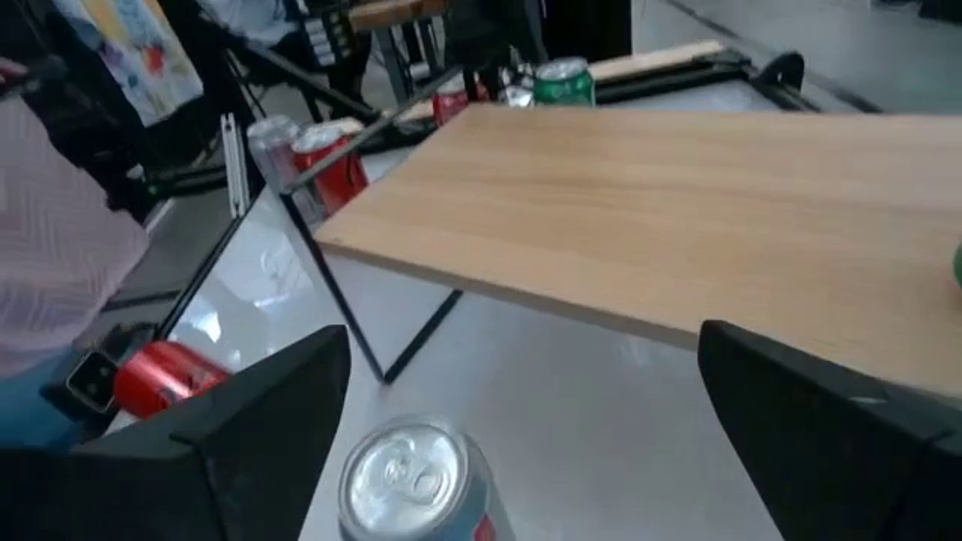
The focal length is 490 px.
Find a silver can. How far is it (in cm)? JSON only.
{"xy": [418, 490], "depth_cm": 18.6}
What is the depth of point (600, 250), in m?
0.23
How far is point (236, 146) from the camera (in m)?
0.71
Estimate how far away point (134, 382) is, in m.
0.36
